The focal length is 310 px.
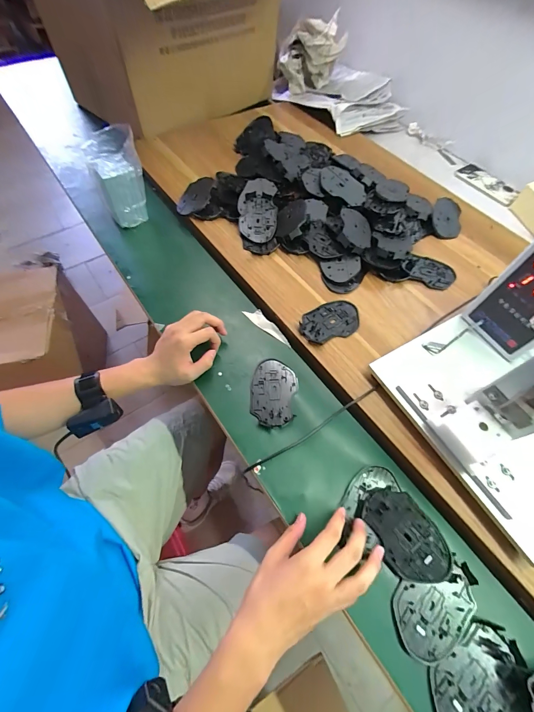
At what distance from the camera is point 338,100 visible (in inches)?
32.80

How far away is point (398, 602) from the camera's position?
369 mm

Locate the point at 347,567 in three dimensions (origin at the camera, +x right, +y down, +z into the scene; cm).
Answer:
(8.8, 23.3, 33.5)

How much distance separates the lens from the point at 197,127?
0.809 m

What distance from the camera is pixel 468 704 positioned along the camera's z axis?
328mm

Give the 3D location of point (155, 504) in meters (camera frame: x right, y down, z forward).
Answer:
(-0.199, 0.265, 0.544)

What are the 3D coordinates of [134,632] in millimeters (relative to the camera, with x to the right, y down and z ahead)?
(-151, 313, 346)

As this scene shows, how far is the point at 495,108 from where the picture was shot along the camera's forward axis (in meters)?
1.024

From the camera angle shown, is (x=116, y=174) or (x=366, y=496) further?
(x=116, y=174)

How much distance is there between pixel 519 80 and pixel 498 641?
1.408 m

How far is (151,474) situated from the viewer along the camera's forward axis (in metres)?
0.576

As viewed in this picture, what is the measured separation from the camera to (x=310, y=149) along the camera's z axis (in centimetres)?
78.7

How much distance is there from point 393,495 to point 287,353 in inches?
10.25

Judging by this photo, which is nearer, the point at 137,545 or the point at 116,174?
the point at 137,545

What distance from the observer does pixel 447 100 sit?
1050 mm

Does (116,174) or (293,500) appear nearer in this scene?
(293,500)

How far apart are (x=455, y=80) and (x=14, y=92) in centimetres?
136.6

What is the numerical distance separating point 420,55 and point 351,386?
44.49 inches

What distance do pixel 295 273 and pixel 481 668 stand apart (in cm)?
59.2

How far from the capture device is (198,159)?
2.468 ft

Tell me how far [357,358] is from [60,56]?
1051 millimetres

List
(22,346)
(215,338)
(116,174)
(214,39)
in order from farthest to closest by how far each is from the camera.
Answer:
(22,346) → (214,39) → (116,174) → (215,338)

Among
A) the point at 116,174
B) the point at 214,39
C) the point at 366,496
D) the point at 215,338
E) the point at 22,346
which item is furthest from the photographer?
the point at 22,346
